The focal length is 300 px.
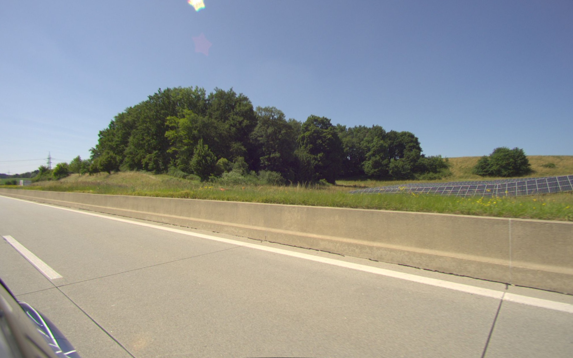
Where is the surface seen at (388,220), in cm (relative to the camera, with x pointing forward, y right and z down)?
(557, 200, 78)

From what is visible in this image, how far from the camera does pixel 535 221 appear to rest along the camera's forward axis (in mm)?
4204

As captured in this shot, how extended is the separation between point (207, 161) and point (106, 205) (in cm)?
6397

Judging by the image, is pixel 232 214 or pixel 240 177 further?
pixel 240 177

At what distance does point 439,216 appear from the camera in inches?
196

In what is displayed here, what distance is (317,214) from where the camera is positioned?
6.61 meters

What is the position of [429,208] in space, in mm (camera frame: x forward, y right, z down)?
(5420, 2686, 535)

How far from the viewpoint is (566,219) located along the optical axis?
4.09 m

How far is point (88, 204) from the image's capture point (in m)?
17.0

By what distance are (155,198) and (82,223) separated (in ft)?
9.09

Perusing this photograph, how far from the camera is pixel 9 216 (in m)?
14.2

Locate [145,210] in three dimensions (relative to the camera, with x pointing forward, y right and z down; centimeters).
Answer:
(1214, -558, 127)

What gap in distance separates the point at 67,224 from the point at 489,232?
1280cm

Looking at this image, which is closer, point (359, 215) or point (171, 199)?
point (359, 215)

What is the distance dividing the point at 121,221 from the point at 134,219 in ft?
1.99

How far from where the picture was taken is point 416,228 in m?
5.20

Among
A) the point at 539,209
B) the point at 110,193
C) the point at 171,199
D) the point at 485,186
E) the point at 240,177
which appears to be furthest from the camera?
the point at 240,177

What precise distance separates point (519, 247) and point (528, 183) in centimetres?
4590

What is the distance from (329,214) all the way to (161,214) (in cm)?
734

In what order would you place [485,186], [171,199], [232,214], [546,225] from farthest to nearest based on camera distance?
[485,186] > [171,199] > [232,214] > [546,225]

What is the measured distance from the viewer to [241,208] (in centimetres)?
829

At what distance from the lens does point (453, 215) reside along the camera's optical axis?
4.86 meters

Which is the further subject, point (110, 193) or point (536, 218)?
point (110, 193)
